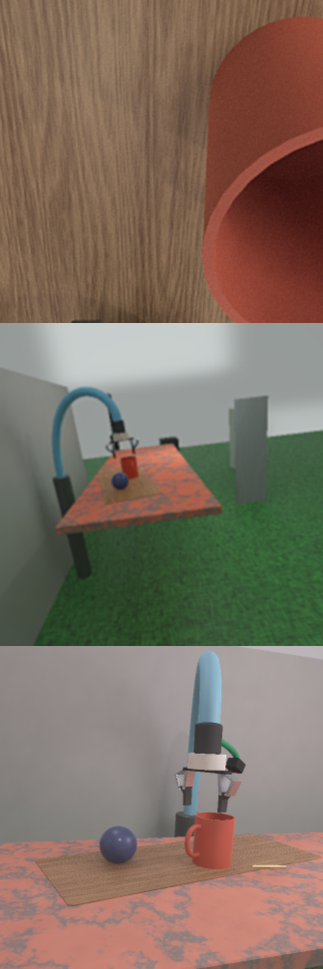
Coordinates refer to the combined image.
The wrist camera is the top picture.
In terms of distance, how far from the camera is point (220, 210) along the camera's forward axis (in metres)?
0.11

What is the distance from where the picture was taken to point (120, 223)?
23.8 cm

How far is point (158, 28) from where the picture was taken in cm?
18.4

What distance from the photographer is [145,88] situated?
0.20m

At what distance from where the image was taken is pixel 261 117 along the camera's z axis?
0.370 ft

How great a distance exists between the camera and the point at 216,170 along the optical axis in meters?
0.12

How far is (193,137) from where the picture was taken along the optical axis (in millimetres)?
207

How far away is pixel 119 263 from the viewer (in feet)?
0.83

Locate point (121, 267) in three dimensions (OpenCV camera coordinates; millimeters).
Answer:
(-21, 59, 254)

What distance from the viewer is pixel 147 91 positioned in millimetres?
198
